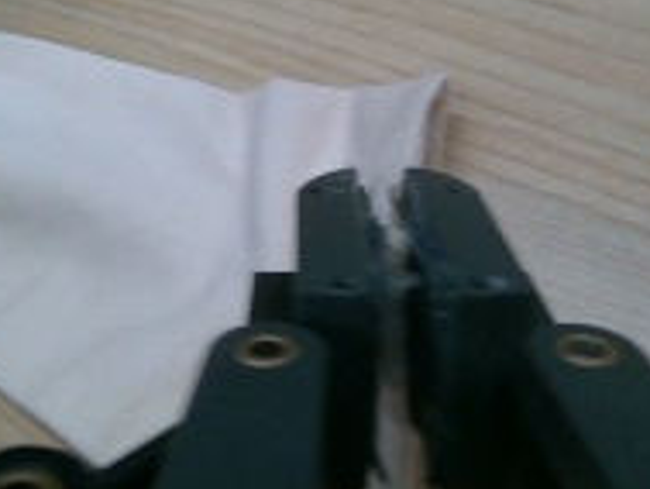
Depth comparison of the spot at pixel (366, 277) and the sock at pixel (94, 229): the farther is the sock at pixel (94, 229).
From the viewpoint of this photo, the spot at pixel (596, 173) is 127 mm away.
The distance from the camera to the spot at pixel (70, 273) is 157 mm.
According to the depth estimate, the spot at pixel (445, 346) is 76 mm from the camera.
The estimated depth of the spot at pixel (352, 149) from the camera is 135 mm.
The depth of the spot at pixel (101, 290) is 152 mm.
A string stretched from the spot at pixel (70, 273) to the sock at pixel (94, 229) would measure 11 mm.
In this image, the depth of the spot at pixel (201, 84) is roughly 168 mm.
